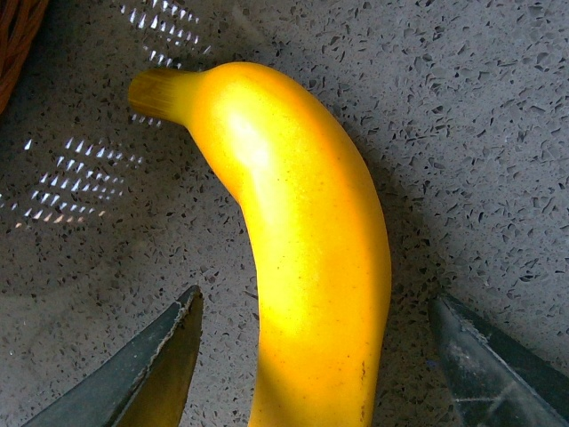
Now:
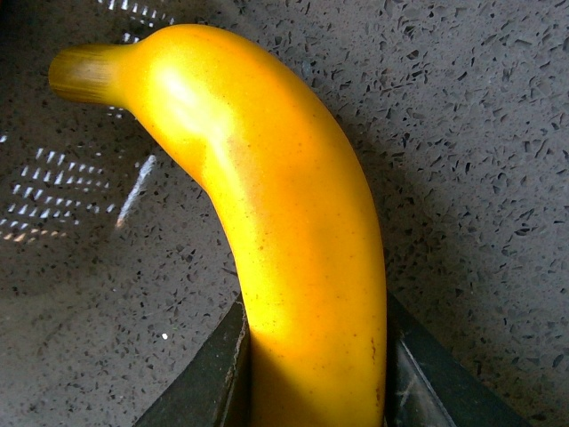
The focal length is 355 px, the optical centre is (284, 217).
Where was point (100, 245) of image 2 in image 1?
[123, 260]
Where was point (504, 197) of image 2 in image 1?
[512, 245]
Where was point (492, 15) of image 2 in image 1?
[512, 82]
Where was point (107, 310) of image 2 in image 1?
[126, 323]
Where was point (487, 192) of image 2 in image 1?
[497, 240]
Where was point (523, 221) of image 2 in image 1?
[527, 269]
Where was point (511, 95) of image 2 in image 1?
[524, 155]
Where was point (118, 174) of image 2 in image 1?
[147, 194]
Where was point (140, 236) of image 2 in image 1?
[164, 254]
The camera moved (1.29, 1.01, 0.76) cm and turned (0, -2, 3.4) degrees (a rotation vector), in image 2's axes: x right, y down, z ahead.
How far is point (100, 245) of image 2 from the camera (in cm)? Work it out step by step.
Same point in image 1: (123, 260)
Lens distortion: small
With the camera's turn undone = (123, 260) rotated by (0, 2, -3.4) degrees = (140, 268)
Shift in x = 140 - 100 = 40 px
Pixels from centre = 140 - 284 = -144 px
Depth = (focal length · move right - pixels from centre · move ahead) / shift = (355 · 1.29 - (-144) · 0.76) / 40 = (457.95 - (-109.44)) / 40 = 567.39 / 40 = 14.2 cm
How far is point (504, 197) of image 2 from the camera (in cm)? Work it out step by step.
Same point in image 1: (512, 245)
Lens distortion: small
With the camera's turn undone = (512, 245) rotated by (0, 2, -3.4) degrees = (531, 231)
Shift in y = 231 - 197 = 34 px
Pixels from centre = 231 - 217 = 14 px
Depth = (focal length · move down - pixels from centre · move ahead) / shift = (355 · 1.01 - 14 · 0.76) / 34 = (358.55 - 10.64) / 34 = 347.91 / 34 = 10.2 cm
